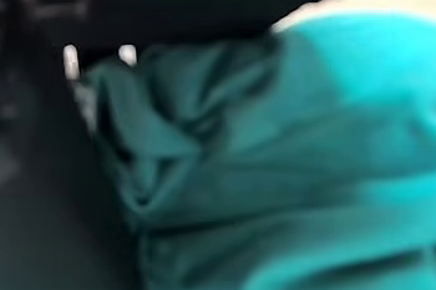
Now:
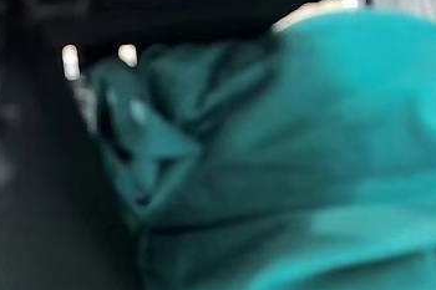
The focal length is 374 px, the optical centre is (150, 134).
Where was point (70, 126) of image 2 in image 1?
on the gripper
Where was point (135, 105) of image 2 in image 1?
moved
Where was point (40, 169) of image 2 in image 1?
on the gripper
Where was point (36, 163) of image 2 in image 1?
on the gripper
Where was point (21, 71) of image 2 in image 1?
on the gripper
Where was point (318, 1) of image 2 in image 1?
on the gripper
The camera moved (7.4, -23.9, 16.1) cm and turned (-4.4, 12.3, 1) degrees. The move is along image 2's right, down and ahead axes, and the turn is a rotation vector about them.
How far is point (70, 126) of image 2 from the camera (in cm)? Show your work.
Same point in image 1: it moves with the camera, so can't triangulate
Estimated depth ≈ 7.9 cm
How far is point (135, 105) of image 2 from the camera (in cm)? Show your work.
Same point in image 1: it moved, so can't triangulate
Estimated depth ≈ 10.2 cm
